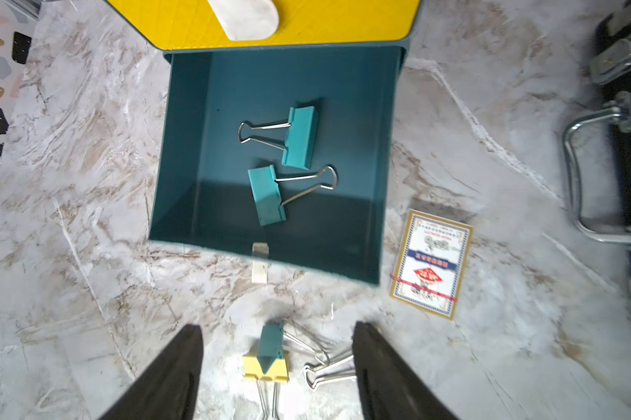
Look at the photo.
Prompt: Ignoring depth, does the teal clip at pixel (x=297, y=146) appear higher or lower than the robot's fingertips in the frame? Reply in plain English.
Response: The teal clip at pixel (x=297, y=146) is higher in the frame.

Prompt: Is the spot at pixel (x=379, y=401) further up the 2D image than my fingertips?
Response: No.

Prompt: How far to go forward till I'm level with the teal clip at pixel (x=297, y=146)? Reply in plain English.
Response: In the pointing direction, the distance still to close between the jaws and the teal clip at pixel (x=297, y=146) is 163 millimeters.

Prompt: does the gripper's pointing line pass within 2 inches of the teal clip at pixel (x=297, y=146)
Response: Yes.

